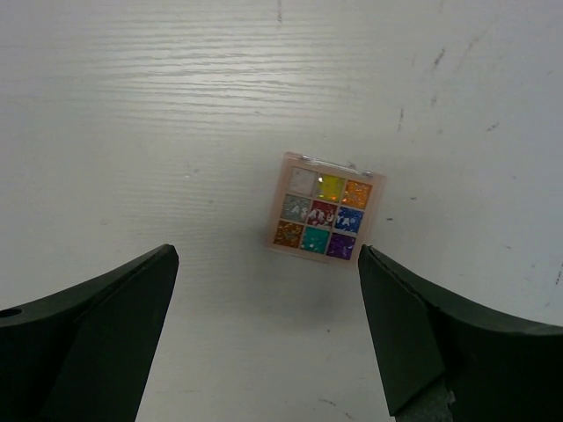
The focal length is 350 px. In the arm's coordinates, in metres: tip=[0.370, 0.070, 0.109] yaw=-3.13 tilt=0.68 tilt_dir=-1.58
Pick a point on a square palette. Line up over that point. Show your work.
Square palette: pixel (325, 201)
Going straight down, the gripper lands at: (270, 212)
Error right in the picture ≈ 0.039 m
Error up in the picture ≈ 0.008 m
Picture right, in the arm's axes = (cos(yaw), sin(yaw)) = (cos(-3.13), sin(-3.13)) = (-1.000, -0.012)
Picture up, in the arm's axes = (-sin(yaw), cos(yaw)) = (0.012, -1.000)
Move = error right × picture right + error up × picture up = 0.039 × (-1.000, -0.012) + 0.008 × (0.012, -1.000) = (-0.039, -0.008) m
New position = tip + move = (0.370, 0.070) + (-0.039, -0.008) = (0.331, 0.062) m
Distance to move = √((-0.039)² + (-0.008)²) = 0.040 m
Already lined up (within 0.02 m)? 0.040 ≥ 0.02, so no
